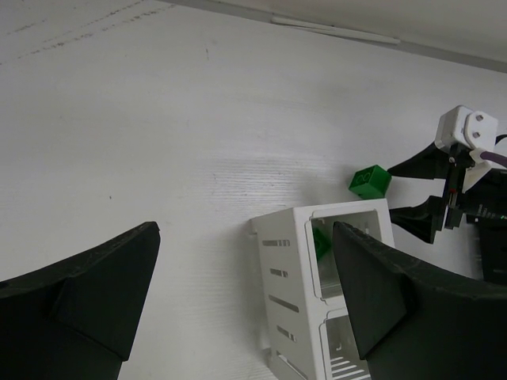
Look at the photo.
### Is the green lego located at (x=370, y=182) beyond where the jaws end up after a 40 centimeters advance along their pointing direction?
Nope.

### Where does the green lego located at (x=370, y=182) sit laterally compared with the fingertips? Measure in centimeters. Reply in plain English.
I need to move sideways to line up with the green lego located at (x=370, y=182), and the move is 16 centimeters to the right.

